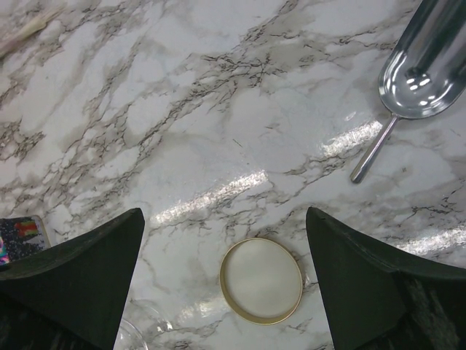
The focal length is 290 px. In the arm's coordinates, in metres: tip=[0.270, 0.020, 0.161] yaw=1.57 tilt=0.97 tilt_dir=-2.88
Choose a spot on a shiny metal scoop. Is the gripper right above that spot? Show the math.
Shiny metal scoop: pixel (423, 74)
Going straight down, the gripper lands at: (281, 202)
Offset right in the picture ≈ 0.123 m
Offset up in the picture ≈ 0.104 m
Picture right, in the arm's axes = (cos(yaw), sin(yaw)) = (cos(1.57), sin(1.57)) = (0.001, 1.000)
Picture up, in the arm's axes = (-sin(yaw), cos(yaw)) = (-1.000, 0.001)
Move = offset right × picture right + offset up × picture up = 0.123 × (0.001, 1.000) + 0.104 × (-1.000, 0.001) = (-0.104, 0.123) m
Goal = tip + move = (0.270, 0.020) + (-0.104, 0.123) = (0.166, 0.143) m
Distance to move = √((-0.104)² + 0.123²) = 0.161 m
Lined up (within 0.02 m)? 0.161 ≥ 0.02, so no
